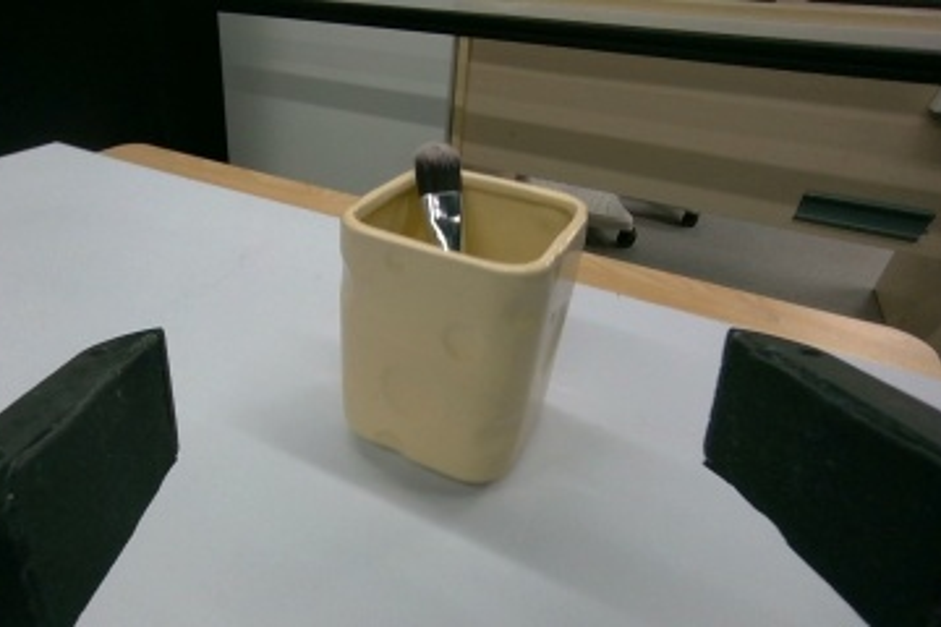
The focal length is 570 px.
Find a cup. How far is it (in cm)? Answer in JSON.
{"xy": [456, 330], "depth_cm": 19.7}
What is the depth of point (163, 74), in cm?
152.3
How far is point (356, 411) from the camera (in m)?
0.249
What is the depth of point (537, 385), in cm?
23.1
